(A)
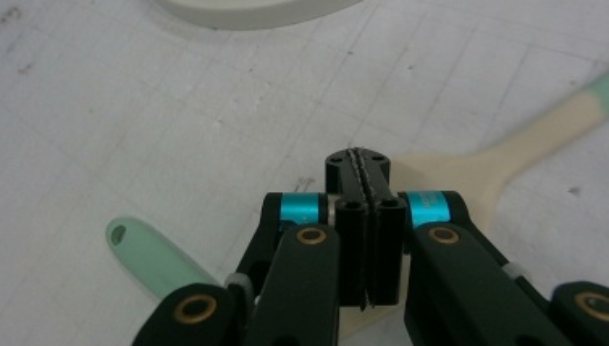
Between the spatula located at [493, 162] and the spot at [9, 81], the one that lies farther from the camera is the spot at [9, 81].
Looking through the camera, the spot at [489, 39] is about 12 cm away.
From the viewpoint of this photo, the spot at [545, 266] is 9 cm away.
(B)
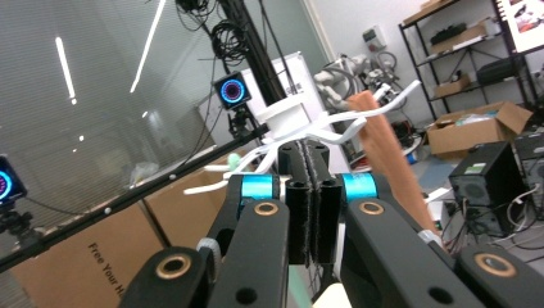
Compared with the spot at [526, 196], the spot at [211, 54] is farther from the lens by 168 cm.
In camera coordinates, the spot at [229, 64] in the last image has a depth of 131 cm.
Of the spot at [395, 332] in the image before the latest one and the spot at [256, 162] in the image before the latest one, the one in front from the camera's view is the spot at [395, 332] in the image before the latest one.
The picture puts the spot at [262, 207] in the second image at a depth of 7 cm.
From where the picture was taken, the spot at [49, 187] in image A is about 17 cm away.
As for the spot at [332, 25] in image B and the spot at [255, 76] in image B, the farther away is the spot at [332, 25] in image B.
